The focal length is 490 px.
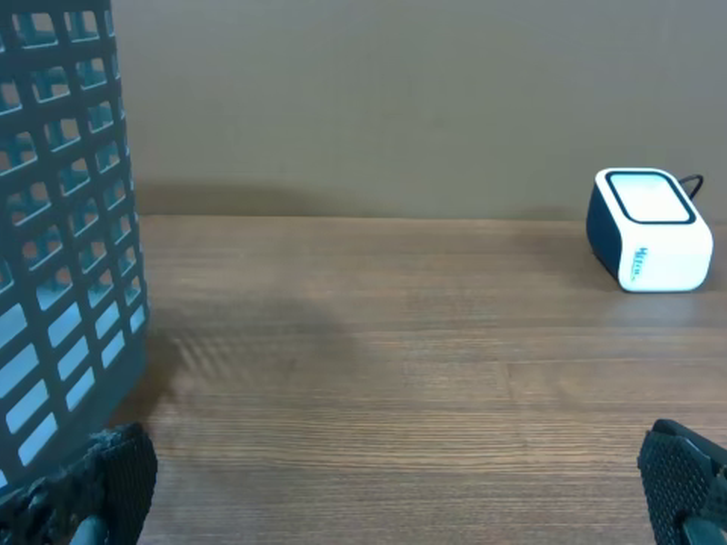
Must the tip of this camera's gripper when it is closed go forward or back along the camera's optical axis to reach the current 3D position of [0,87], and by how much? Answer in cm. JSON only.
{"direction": "forward", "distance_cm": 11.0}

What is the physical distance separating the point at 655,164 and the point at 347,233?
383 mm

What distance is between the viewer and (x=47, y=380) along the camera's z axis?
25.4 cm

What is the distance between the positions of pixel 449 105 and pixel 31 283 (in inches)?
17.93

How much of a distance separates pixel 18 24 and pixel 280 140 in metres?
0.39

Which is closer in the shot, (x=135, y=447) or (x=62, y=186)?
(x=135, y=447)

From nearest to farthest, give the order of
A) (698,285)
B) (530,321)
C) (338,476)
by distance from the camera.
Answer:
(338,476) → (530,321) → (698,285)

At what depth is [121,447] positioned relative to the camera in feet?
0.29

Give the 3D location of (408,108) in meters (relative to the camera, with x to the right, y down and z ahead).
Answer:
(0.052, -0.190, 0.565)

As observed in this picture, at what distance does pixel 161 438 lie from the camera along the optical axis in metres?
0.32

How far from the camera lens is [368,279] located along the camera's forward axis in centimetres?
49.1

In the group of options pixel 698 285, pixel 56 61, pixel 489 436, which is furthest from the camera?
pixel 698 285

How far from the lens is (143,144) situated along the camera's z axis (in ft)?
2.02

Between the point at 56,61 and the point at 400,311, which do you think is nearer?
the point at 56,61

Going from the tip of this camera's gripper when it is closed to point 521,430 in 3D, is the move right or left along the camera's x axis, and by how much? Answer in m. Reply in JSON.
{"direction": "right", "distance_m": 0.098}

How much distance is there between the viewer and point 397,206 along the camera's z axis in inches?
24.76

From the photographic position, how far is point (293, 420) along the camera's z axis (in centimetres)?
33.3

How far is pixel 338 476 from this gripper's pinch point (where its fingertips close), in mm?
217

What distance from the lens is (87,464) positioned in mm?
79

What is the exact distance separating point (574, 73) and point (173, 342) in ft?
1.61

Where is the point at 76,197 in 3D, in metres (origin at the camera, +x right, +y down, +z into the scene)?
(-0.145, -0.038, 0.259)

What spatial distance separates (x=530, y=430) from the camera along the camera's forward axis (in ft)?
1.04

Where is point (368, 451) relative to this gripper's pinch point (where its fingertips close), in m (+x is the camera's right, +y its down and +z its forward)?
(-0.003, 0.078, 0.212)

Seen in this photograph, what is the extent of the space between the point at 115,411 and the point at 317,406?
136mm

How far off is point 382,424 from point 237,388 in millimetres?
110

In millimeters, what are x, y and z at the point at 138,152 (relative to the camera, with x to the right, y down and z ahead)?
(-274, -148, 623)

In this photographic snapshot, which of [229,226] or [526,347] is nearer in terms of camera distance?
[526,347]
